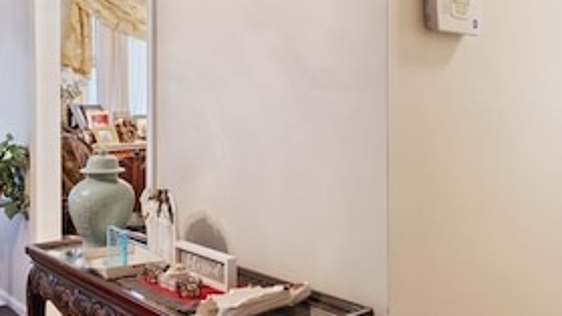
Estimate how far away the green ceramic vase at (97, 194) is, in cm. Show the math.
Endpoints: (101, 153), (101, 246)
Actual span ≈ 33.5 cm
Apparent span = 246 - 153 = 93 px
Focal length ≈ 620 px
Depth = focal length · actual span / apparent span = 620 · 33.5 / 93 = 223.3 cm
